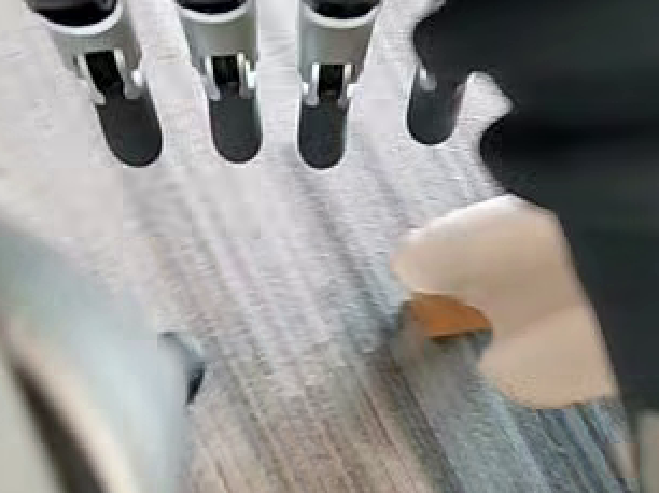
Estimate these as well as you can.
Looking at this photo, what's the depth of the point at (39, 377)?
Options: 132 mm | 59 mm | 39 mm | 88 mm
132 mm
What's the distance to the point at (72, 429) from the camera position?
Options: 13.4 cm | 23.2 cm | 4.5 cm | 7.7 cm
13.4 cm
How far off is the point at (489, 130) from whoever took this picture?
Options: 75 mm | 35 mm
75 mm
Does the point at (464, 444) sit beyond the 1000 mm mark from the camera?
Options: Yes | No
No
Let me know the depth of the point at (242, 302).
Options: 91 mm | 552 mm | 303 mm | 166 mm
552 mm
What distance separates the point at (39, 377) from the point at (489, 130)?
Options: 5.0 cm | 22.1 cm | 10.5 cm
10.5 cm
